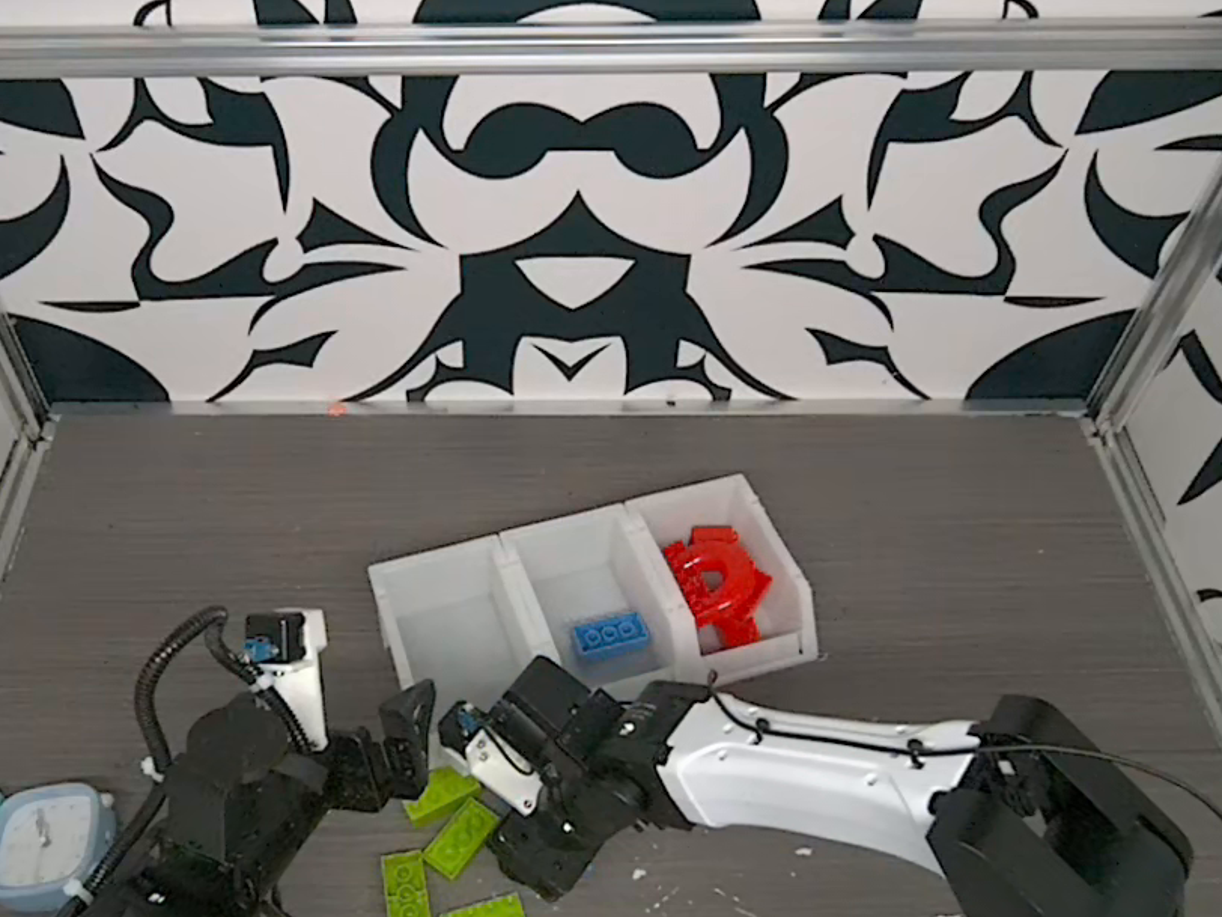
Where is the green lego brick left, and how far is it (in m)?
(407, 881), 0.891 m
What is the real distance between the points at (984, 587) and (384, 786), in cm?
68.3
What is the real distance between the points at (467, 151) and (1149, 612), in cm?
78.9
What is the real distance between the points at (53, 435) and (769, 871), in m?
0.861
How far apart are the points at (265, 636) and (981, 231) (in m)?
0.823
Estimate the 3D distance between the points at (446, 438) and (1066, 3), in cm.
70.5
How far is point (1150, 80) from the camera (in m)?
1.003
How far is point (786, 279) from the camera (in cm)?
117.0
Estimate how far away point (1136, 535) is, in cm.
119.0
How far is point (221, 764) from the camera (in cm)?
63.0
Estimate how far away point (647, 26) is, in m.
0.953
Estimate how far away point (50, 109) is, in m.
1.013
